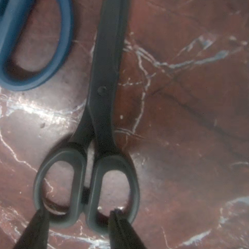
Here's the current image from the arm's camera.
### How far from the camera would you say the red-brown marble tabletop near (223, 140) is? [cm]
Around 11.6 cm.

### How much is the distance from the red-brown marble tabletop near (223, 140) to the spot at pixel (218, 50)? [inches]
Around 1.8 in.

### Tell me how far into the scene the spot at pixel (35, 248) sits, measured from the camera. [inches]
Around 2.5 in.

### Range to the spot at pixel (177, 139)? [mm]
Around 114 mm.

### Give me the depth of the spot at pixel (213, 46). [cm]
Around 9.6 cm.

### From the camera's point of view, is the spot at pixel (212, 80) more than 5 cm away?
Yes.

